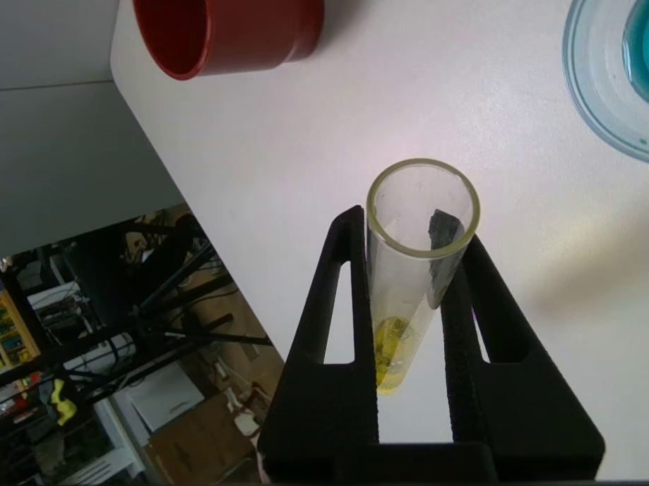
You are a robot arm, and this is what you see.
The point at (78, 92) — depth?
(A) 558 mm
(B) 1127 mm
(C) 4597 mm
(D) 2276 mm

(A) 558 mm

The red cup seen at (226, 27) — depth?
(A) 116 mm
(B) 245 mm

(B) 245 mm

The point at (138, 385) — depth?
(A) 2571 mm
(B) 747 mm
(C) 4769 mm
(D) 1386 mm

(A) 2571 mm

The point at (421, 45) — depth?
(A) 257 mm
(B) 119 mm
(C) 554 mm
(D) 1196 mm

(A) 257 mm

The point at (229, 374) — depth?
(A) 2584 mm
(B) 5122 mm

(A) 2584 mm

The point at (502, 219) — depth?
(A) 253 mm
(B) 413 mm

(A) 253 mm

